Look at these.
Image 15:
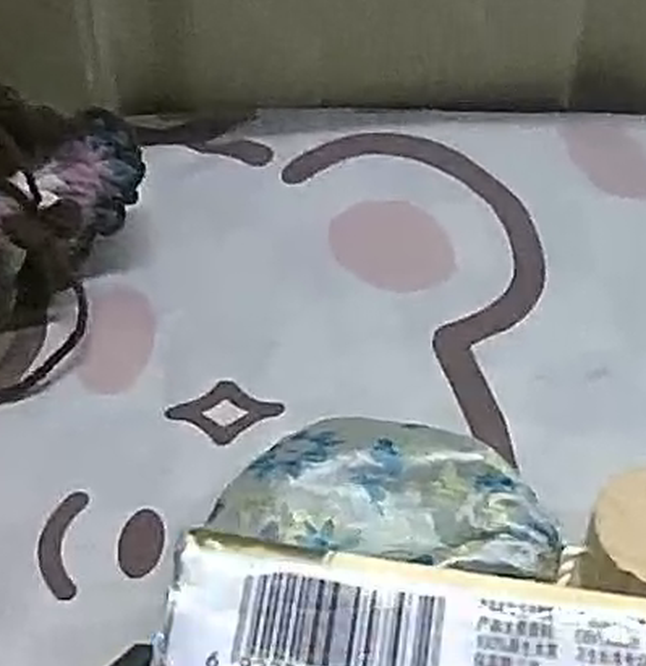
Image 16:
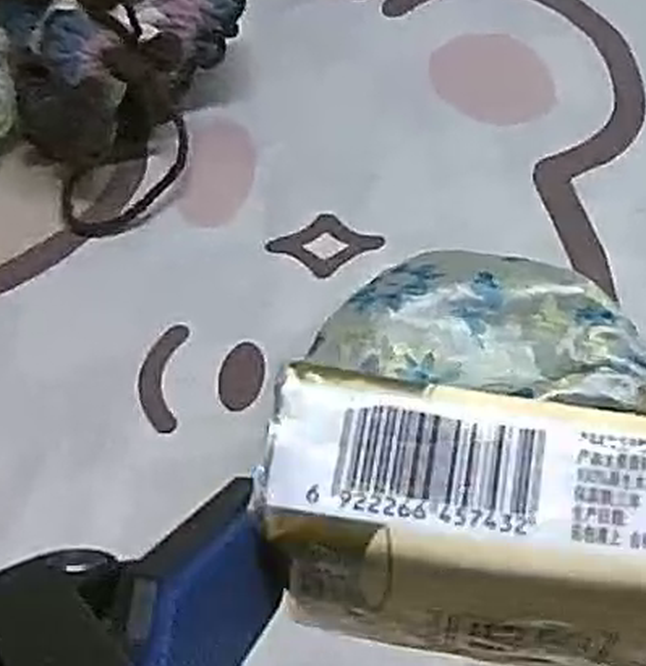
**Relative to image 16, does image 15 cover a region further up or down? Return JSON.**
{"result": "up"}

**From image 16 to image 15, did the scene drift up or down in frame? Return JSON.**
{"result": "down"}

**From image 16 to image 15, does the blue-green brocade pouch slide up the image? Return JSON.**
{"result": "no"}

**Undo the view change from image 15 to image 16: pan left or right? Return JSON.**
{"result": "right"}

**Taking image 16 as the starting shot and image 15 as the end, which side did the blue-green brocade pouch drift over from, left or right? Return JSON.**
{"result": "right"}

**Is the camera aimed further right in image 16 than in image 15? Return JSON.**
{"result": "no"}

